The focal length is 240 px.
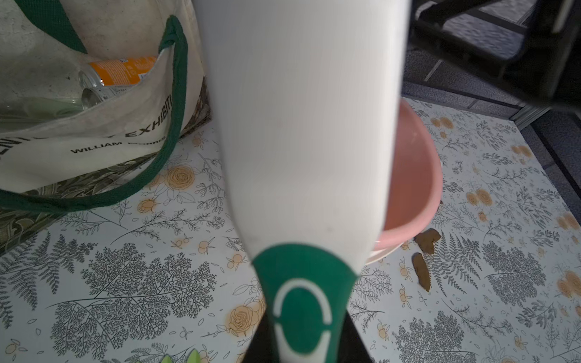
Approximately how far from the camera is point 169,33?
0.619 ft

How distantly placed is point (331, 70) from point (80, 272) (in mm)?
360

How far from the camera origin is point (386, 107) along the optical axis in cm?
4.5

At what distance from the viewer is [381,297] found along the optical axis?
1.157ft

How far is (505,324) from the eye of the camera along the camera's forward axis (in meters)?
0.382

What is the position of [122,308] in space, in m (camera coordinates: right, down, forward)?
(-0.184, 0.130, 0.278)

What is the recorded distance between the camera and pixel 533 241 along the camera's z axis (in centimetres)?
48.5

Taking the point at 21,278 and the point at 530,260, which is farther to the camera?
the point at 530,260

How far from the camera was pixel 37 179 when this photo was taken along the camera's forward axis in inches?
9.29

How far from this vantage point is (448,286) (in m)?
0.388

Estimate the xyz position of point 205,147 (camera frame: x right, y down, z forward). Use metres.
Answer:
(-0.137, -0.053, 0.393)

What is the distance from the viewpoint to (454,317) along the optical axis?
0.366 metres

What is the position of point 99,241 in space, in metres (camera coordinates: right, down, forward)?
(-0.230, 0.067, 0.302)

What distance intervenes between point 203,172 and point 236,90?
348 mm

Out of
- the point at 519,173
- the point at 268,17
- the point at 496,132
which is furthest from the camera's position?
the point at 496,132

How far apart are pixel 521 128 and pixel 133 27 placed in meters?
1.055

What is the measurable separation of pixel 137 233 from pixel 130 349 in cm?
11.7

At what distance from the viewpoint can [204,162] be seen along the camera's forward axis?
0.381 m

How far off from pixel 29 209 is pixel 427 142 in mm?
370

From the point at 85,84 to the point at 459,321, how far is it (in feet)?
2.023

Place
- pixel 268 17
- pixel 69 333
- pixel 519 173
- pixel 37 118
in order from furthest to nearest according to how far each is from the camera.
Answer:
pixel 519 173 → pixel 37 118 → pixel 69 333 → pixel 268 17

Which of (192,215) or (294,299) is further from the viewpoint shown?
(192,215)

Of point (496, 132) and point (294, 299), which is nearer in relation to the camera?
point (294, 299)
